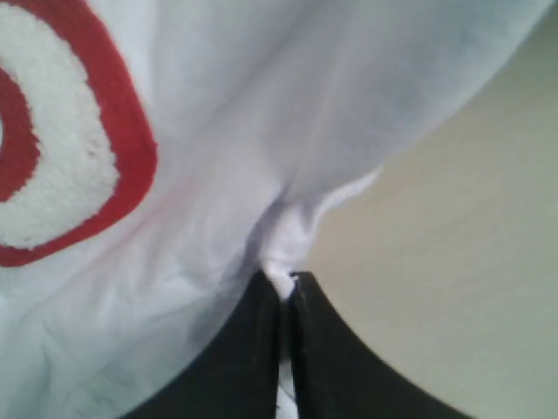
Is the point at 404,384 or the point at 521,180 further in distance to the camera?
the point at 521,180

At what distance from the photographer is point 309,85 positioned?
0.111 m

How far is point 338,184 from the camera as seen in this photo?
0.114m

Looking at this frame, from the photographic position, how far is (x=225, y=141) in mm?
114

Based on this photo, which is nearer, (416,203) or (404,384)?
(404,384)

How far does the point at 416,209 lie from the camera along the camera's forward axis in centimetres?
11.3

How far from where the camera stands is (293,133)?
0.113m

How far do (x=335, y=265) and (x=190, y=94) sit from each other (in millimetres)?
62

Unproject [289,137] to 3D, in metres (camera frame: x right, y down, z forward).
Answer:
(0.003, -0.014, 0.113)

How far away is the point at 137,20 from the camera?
0.103 m

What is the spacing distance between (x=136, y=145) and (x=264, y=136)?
33mm

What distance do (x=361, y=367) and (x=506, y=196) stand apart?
0.201 feet

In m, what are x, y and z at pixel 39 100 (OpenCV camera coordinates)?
(-0.057, -0.021, 0.104)

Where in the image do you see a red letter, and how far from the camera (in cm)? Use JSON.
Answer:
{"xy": [132, 148], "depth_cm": 11.0}

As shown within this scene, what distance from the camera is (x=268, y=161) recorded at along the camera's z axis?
114 millimetres

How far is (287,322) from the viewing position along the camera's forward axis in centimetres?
10.7

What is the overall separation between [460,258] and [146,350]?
0.091m
